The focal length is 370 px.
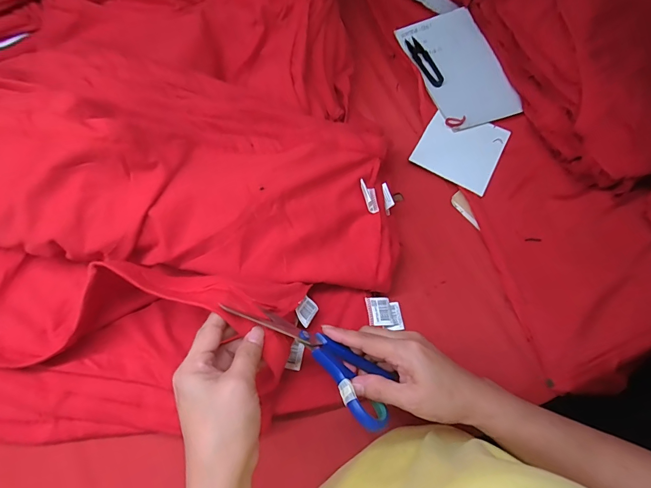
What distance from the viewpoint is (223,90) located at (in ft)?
1.405

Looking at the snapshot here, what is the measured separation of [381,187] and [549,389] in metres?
0.296

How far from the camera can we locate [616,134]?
1.476 feet

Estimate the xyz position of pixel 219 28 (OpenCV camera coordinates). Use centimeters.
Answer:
(-13.7, -27.8, 47.2)

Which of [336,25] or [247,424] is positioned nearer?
[247,424]

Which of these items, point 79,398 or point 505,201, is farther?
point 505,201

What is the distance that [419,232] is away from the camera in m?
0.471

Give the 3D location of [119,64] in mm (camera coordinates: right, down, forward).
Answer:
(-218, -190, 388)

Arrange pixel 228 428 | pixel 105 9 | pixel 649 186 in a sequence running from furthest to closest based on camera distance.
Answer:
pixel 649 186, pixel 105 9, pixel 228 428

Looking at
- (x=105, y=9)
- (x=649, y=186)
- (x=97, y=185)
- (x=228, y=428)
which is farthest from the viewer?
(x=649, y=186)

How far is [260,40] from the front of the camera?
47.7 centimetres

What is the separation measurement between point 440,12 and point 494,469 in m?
0.649

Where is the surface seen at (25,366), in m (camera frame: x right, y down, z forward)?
(-0.296, 0.121, 0.362)

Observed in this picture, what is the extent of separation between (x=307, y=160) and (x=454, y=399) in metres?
0.274

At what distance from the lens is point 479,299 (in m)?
0.435

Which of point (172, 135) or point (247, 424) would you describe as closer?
point (247, 424)

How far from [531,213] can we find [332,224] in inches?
10.33

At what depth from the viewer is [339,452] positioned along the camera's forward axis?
1.228 feet

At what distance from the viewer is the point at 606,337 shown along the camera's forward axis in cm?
42.8

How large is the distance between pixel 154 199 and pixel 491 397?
0.359 metres

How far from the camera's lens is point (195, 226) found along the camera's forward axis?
1.199 feet

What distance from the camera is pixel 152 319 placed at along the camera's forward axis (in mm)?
390

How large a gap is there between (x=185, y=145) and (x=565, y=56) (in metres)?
0.505
